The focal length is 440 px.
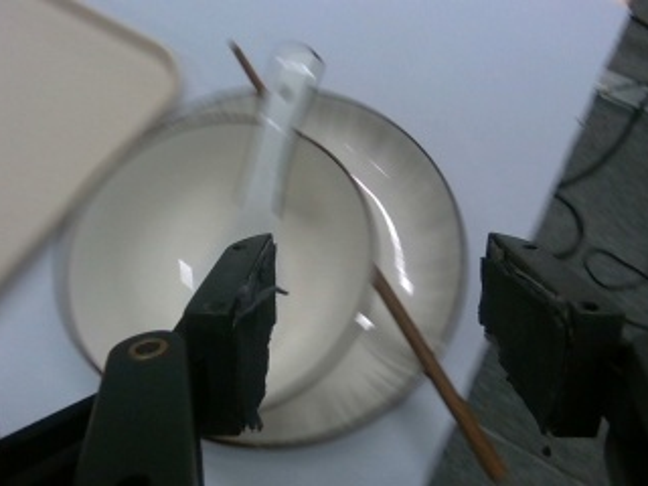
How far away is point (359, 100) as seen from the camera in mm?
284

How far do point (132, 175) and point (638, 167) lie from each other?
1.219 metres

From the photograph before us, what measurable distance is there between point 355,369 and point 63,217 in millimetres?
177

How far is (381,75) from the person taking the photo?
0.960 feet

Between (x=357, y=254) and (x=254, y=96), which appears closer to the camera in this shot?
(x=357, y=254)

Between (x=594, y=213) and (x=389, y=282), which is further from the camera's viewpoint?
(x=594, y=213)

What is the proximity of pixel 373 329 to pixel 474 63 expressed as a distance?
0.203 m

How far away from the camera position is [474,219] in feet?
0.832

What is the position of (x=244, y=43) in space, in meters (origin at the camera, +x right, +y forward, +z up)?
(-0.054, 0.298, 0.135)

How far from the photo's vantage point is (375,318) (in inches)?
8.59

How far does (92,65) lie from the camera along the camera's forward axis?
0.930 ft

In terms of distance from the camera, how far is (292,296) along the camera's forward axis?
0.211m

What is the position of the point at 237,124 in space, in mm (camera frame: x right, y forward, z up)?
(-36, 185, 49)

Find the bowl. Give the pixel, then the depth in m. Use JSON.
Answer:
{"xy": [165, 231], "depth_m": 0.188}

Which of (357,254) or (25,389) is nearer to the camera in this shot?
(357,254)

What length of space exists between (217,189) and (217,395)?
13.3cm

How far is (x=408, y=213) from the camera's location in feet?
0.773

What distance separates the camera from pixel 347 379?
0.666ft
